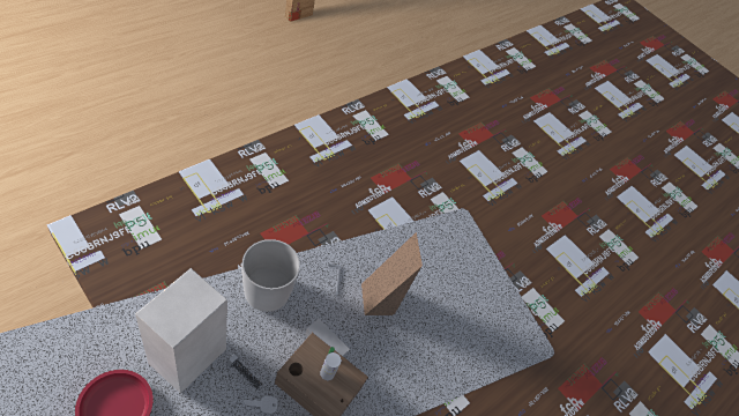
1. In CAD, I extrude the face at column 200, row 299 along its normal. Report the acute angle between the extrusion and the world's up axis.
0 deg
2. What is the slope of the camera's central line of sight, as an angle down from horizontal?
52 deg
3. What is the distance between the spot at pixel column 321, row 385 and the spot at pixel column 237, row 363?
0.11 m
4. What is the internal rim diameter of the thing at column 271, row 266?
0.07 m
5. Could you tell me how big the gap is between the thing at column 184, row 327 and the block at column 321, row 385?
0.07 m
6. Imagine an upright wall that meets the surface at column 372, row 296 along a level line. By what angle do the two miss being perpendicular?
73 deg
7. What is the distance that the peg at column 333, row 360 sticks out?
0.04 m
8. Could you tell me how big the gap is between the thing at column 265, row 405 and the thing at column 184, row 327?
0.06 m
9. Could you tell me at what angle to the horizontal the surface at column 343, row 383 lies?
0 deg
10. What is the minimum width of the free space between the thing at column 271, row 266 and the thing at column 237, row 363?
0.06 m
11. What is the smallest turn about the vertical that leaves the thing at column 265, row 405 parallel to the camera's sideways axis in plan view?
4 deg
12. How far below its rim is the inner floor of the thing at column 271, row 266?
0.06 m
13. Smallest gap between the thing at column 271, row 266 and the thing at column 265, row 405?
0.11 m
